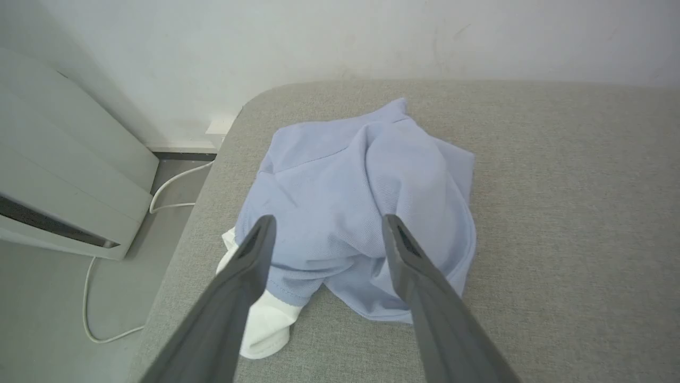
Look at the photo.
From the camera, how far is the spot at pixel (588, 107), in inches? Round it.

12 inches

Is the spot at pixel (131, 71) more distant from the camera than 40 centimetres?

yes

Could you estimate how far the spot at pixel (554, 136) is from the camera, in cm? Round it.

29 centimetres

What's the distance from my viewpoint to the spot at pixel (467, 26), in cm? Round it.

40 centimetres

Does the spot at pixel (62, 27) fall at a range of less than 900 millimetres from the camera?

yes

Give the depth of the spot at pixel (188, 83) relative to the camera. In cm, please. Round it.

63 centimetres

